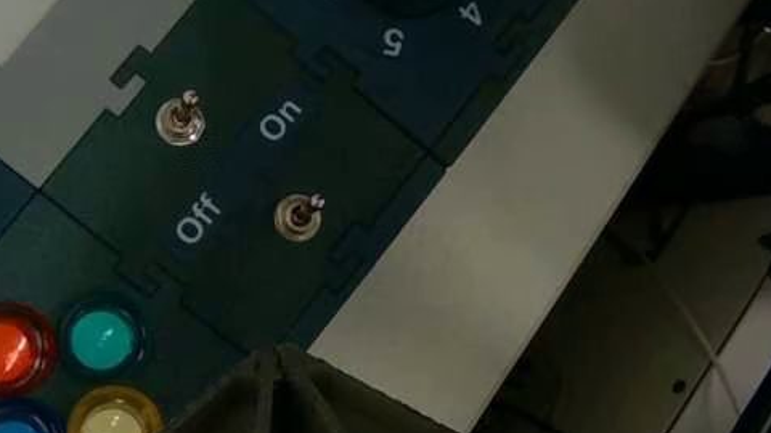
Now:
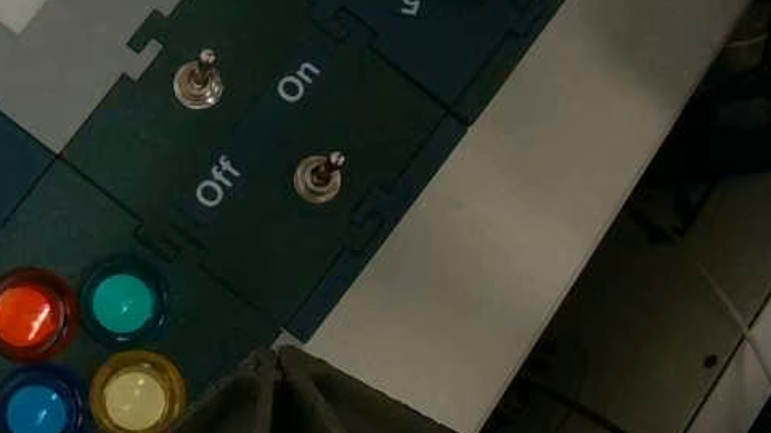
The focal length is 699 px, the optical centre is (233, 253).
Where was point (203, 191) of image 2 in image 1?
[183, 228]
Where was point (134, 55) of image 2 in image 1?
[116, 90]
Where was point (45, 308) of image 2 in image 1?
[23, 343]
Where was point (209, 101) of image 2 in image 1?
[191, 138]
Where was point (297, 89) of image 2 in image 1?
[279, 127]
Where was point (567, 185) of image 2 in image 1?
[543, 217]
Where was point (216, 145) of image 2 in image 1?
[197, 182]
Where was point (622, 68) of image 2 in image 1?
[599, 103]
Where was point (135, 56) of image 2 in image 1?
[118, 92]
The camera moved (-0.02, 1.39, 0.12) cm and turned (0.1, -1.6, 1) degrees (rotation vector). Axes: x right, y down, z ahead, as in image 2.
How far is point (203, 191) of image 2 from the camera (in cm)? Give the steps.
Match in image 1: (183, 228)
Lens distortion: small
With the camera's turn undone = (183, 228) rotated by (-0.1, 1.6, -1) degrees = (202, 230)
Disparity in y = 230 - 191 = 39 px
Pixels from centre = 230 - 253 = -23 px
Depth = (focal length × move down - pixels from centre × move ahead) / disparity = (699 × 1.39 - (-23) × 0.12) / 39 = (971.61 - (-2.76)) / 39 = 974.37 / 39 = 25.0 cm
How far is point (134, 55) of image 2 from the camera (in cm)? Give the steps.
Match in image 1: (116, 90)
Lens distortion: small
With the camera's turn undone = (116, 90) rotated by (-0.1, 1.6, -1) degrees = (133, 94)
Disparity in y = 94 - 55 = 39 px
Pixels from centre = 94 - 253 = -159 px
Depth = (focal length × move down - pixels from centre × move ahead) / disparity = (699 × 1.39 - (-159) × 0.12) / 39 = (971.61 - (-19.08)) / 39 = 990.69 / 39 = 25.4 cm
